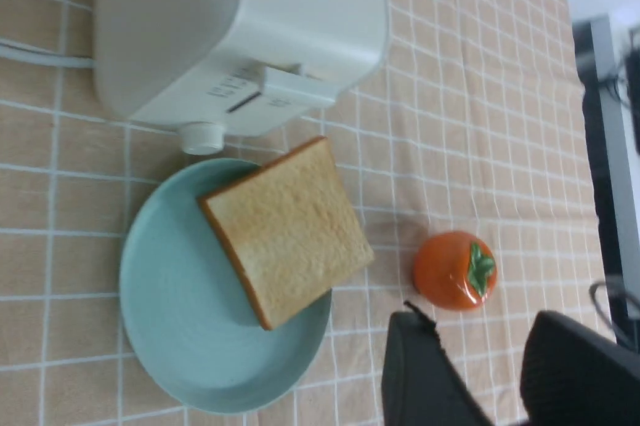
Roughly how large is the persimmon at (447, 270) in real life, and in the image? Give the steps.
Physical size ≈ 7.7 cm
Edge pixels: (413, 270), (496, 270)
Apparent size = 496 − 413 = 83 px
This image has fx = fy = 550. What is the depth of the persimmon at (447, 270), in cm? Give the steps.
Depth = focal length × physical size ÷ apparent size = 550 × 7.7 ÷ 83 = 51.0 cm
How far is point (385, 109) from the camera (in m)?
0.593
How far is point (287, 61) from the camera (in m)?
0.285
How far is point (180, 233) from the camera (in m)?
0.393
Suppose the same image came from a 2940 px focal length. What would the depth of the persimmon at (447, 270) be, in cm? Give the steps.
Depth = focal length × physical size ÷ apparent size = 2940 × 7.7 ÷ 83 = 272.7 cm
